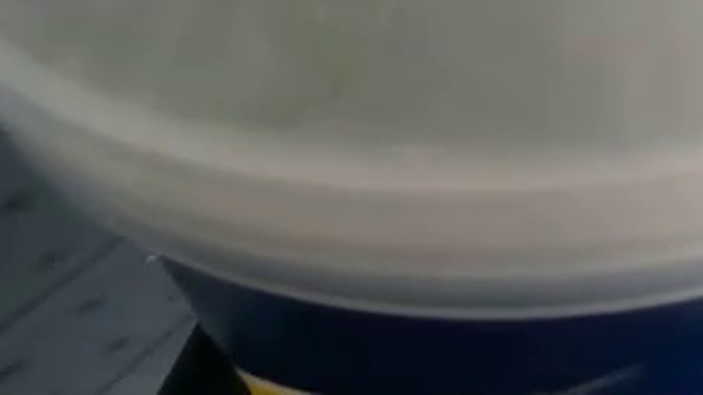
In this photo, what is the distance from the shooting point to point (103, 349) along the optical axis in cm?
26.3

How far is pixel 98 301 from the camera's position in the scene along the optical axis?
251 millimetres

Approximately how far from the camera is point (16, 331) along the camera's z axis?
0.780 ft

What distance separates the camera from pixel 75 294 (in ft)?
0.803

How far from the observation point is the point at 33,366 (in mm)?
248

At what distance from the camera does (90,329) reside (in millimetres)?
256
